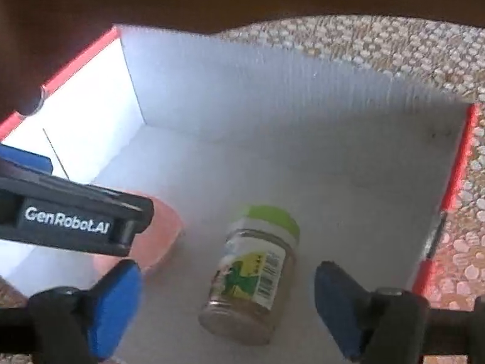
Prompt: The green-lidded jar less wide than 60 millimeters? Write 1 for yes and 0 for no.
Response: 1

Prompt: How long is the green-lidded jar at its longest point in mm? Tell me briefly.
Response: Probably 86 millimeters.

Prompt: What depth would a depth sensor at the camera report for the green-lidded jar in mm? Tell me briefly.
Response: Depth: 258 millimeters.

